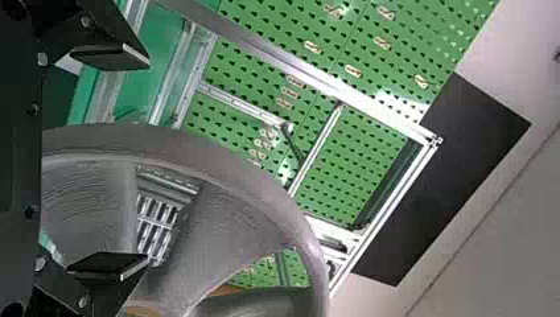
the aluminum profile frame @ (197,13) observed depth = 12 inches
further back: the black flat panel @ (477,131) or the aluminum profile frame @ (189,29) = the black flat panel
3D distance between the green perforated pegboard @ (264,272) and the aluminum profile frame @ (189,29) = 49 inches
